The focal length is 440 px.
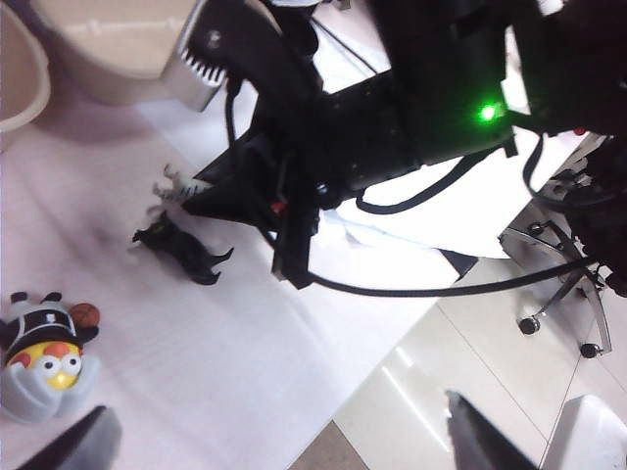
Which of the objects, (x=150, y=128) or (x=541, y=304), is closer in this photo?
(x=150, y=128)

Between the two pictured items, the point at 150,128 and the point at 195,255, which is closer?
the point at 195,255

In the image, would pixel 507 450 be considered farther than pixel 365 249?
No

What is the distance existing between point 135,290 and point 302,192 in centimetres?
11.3

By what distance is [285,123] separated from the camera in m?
0.234

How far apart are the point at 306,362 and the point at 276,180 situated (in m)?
0.125

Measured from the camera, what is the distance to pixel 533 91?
18.9 cm

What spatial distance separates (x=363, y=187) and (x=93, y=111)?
0.196 m

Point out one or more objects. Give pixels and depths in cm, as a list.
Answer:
- black cat doll [183, 250]: 27.1 cm
- rounded doll [44, 367]: 18.7 cm

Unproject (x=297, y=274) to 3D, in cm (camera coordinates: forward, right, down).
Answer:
(21.4, -1.2, 1.9)

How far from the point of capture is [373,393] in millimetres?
1199

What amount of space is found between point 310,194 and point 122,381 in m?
0.138

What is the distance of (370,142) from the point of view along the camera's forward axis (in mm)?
229

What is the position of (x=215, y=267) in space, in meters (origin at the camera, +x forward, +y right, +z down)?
(0.292, -0.070, 0.021)

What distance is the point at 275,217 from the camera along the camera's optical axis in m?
0.245

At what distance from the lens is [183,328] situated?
261mm

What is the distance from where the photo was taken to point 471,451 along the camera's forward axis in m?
0.080

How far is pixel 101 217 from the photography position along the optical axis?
0.885 ft
